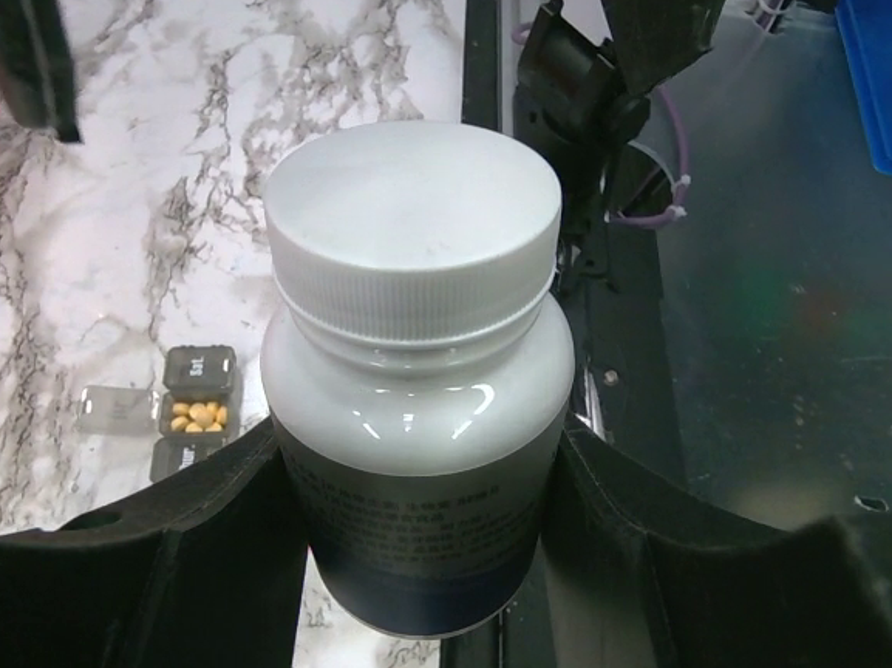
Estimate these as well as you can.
Edge to edge, the white pill bottle spans 0.046 m.
The camera is separated from the white pill bottle by 0.075 m.
Measured across, the white cap comes to 0.035 m.
